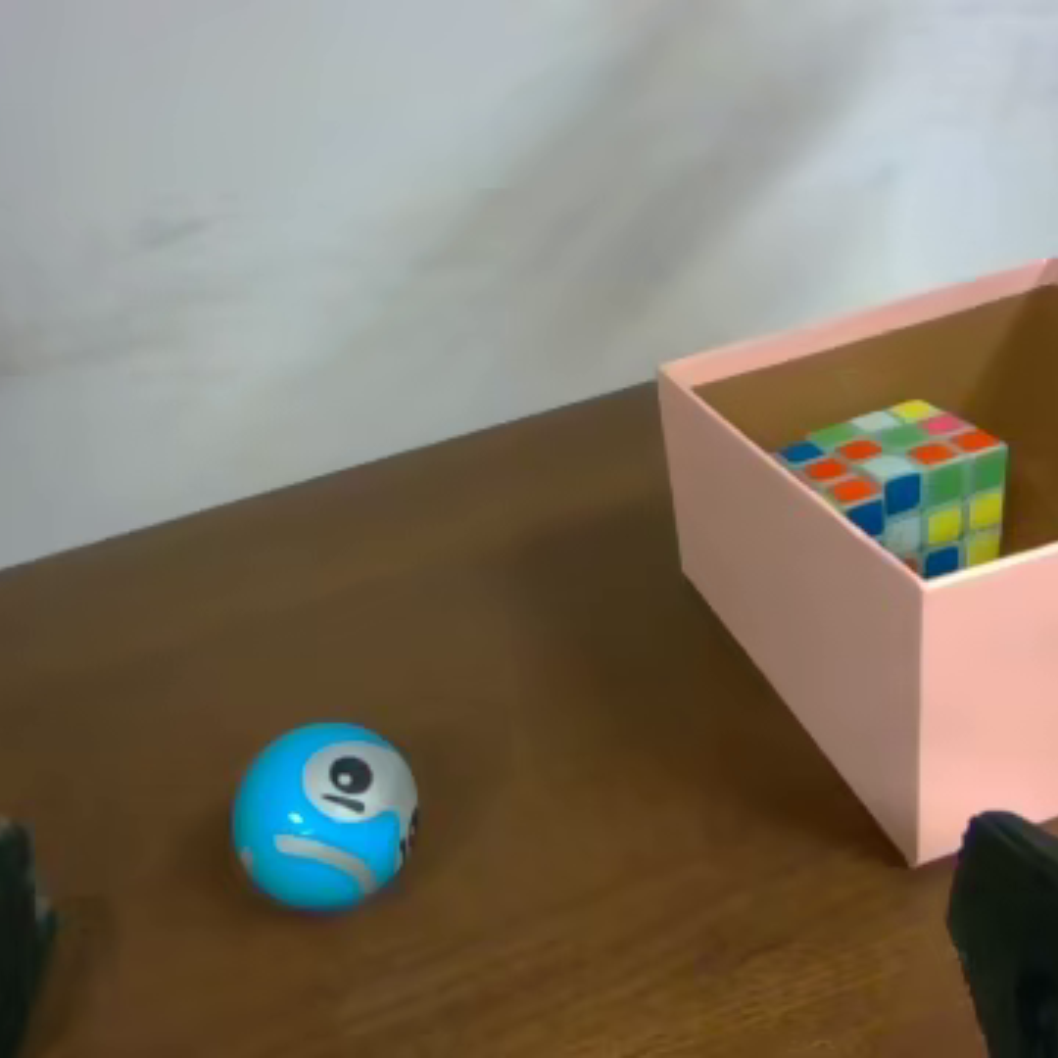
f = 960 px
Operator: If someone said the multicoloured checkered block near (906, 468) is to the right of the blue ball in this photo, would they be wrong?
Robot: no
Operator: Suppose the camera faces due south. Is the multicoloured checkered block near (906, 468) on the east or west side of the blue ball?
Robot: west
